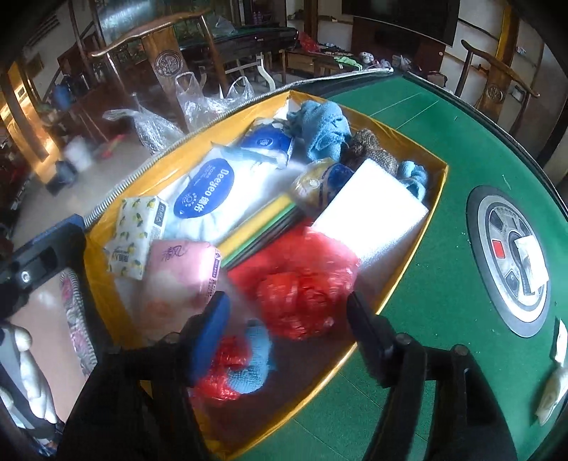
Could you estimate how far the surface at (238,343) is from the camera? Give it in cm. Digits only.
11.6

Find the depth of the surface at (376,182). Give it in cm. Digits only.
14.9

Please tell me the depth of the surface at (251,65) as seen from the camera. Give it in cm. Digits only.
149.5

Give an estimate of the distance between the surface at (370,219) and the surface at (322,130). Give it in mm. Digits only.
100

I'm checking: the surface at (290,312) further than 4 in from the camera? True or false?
True.

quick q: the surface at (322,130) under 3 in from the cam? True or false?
False.

